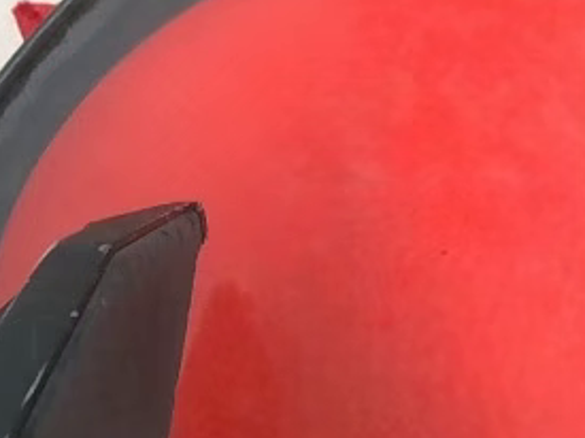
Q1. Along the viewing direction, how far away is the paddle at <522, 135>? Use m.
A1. 0.121 metres

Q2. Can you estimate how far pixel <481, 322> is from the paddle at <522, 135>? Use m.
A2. 0.031 metres

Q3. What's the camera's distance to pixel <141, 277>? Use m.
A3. 0.085 metres

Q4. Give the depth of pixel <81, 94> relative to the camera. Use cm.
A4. 14.5 centimetres

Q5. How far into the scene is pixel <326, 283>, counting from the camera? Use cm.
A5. 11.5 centimetres

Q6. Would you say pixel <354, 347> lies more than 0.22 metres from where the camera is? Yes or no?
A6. no

